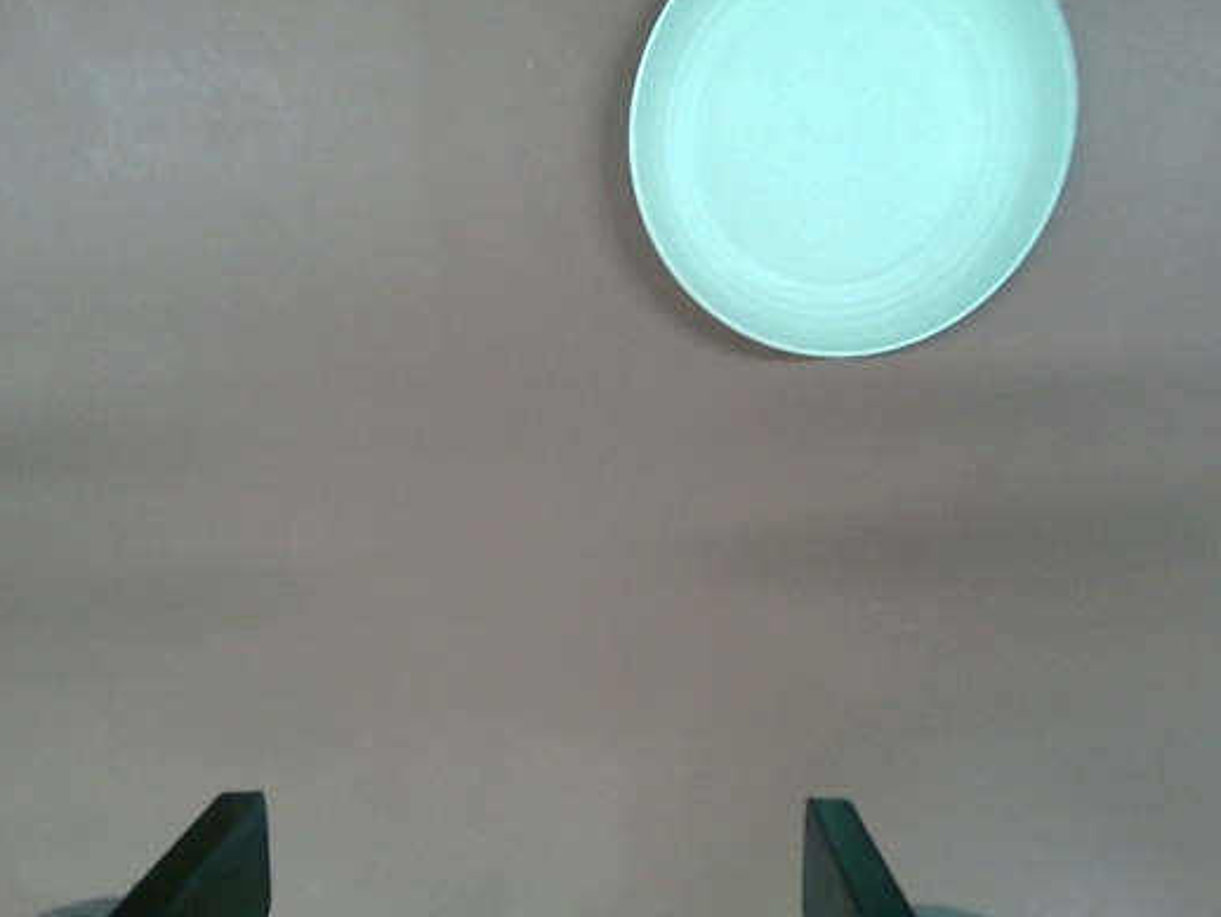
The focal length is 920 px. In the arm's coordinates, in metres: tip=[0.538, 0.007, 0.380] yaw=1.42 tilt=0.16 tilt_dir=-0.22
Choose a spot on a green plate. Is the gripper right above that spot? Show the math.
Green plate: pixel (852, 107)
Going straight down, the gripper lands at: (585, 411)
Error right in the picture ≈ 0.143 m
Error up in the picture ≈ 0.163 m
Picture right, in the arm's axes = (cos(yaw), sin(yaw)) = (cos(1.42), sin(1.42)) = (0.150, 0.989)
Picture up, in the arm's axes = (-sin(yaw), cos(yaw)) = (-0.989, 0.150)
Move = error right * picture right + error up * picture up = 0.143 * (0.150, 0.989) + 0.163 * (-0.989, 0.150) = (-0.140, 0.166) m
New position = tip + move = (0.538, 0.007) + (-0.140, 0.166) = (0.398, 0.173) m
Length of the move = sqrt((-0.140)^2 + 0.166^2) = 0.217 m
Lined up (within 0.02 m)? 0.217 >= 0.02, so no
